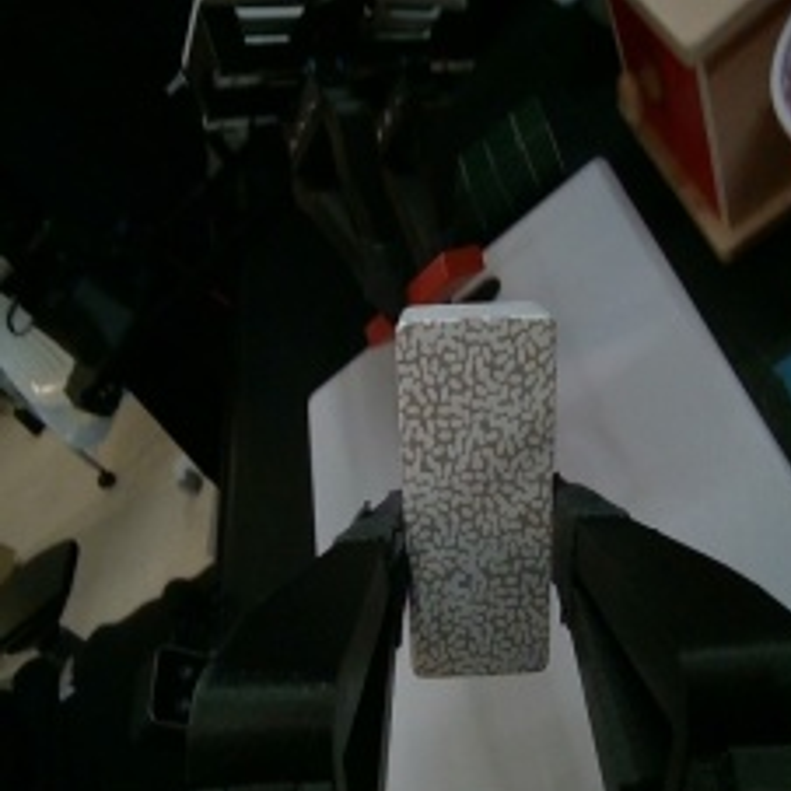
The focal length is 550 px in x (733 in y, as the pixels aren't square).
To fit around the speckled white rice block at (477, 383), the fingers should spread 3.4 centimetres.
In this image, the depth of the speckled white rice block at (477, 383) is roughly 12.1 centimetres.
